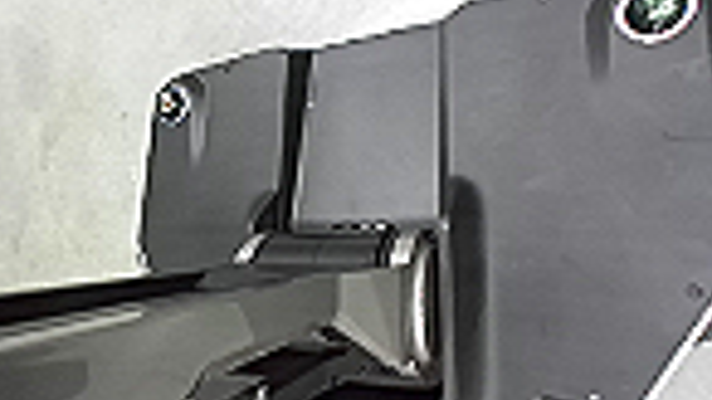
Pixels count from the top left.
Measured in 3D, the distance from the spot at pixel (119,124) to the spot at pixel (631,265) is 105 cm.
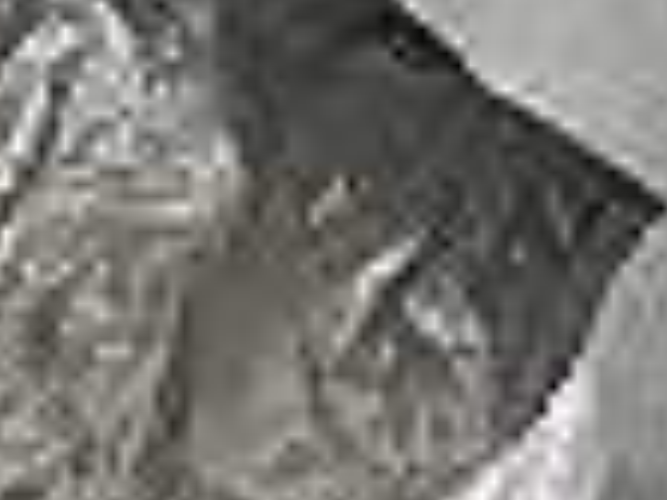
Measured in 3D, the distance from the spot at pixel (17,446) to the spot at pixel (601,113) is 37 cm.
